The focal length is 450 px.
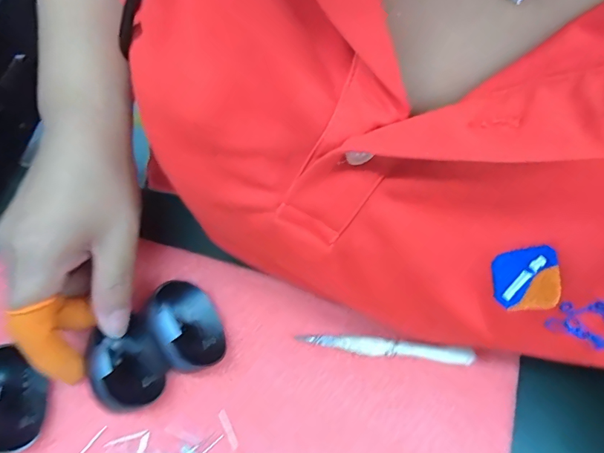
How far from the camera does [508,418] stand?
263mm

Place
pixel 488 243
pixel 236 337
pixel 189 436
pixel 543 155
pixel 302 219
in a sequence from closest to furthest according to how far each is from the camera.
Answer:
pixel 543 155, pixel 488 243, pixel 302 219, pixel 189 436, pixel 236 337

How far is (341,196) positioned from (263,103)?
0.05m

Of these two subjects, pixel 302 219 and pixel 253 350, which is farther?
pixel 253 350

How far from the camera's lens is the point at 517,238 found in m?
0.17

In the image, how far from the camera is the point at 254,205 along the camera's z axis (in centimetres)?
20.1

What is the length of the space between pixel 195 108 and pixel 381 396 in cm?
19.4

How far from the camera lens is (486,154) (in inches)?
5.80

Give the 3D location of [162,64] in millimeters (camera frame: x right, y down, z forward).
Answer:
(-56, -65, 183)

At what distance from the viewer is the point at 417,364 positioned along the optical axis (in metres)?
0.28

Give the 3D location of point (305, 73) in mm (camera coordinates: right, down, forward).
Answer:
(1, -58, 172)

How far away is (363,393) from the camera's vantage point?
269 mm

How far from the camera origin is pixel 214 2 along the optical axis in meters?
0.16

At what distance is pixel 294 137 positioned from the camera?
183 millimetres

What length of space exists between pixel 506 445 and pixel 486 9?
234 mm

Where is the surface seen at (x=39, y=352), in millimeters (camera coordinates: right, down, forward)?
(-134, 65, 236)

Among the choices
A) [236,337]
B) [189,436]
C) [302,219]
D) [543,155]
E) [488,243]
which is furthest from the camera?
[236,337]

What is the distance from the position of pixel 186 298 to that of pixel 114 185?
0.261ft

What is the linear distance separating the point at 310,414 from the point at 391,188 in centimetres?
15.3

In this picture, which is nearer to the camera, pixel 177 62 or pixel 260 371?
pixel 177 62

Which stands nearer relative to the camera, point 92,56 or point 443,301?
point 443,301

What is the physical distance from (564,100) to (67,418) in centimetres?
29.0

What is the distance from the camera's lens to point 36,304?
0.23m
